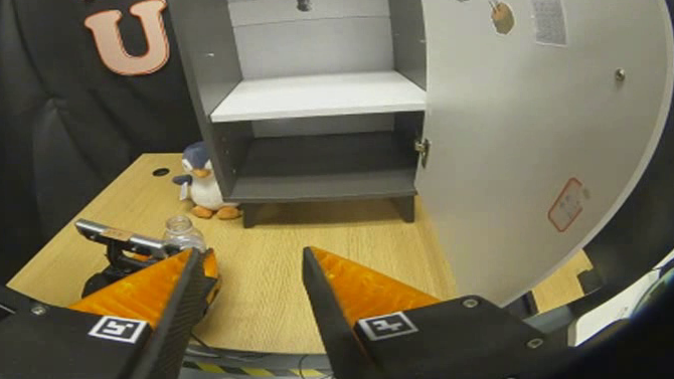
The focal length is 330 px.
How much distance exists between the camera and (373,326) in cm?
8.9

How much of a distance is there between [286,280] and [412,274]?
0.243 metres

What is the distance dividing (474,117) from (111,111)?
1242 mm

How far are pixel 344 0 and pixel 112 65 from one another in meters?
0.874

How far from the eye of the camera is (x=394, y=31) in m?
0.691

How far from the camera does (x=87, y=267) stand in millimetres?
605

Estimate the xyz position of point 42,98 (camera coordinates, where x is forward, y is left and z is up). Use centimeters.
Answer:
(80.3, 112.5, 35.9)

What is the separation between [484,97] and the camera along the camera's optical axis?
1.063 feet

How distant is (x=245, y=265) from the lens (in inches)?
24.71

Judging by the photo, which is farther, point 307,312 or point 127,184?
point 127,184

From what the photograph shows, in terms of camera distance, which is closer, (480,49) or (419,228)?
(480,49)

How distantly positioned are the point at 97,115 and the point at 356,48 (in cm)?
103.9

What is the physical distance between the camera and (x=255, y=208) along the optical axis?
0.760 metres

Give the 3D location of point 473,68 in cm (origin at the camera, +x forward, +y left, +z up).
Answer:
(33.0, -16.9, 14.6)

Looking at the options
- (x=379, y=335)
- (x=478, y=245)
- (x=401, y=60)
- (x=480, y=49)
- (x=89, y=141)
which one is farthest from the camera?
(x=89, y=141)

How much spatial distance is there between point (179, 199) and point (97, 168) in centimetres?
62.1

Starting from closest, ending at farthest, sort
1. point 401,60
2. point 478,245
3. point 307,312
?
1. point 478,245
2. point 307,312
3. point 401,60

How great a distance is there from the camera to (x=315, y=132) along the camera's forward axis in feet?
3.109

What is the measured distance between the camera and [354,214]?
76.2 cm

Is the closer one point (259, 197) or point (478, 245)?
point (478, 245)

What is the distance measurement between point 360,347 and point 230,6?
34.11 inches

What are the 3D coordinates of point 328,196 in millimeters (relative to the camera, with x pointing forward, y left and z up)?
(691, 18, -17)

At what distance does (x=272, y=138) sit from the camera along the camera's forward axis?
3.033 ft
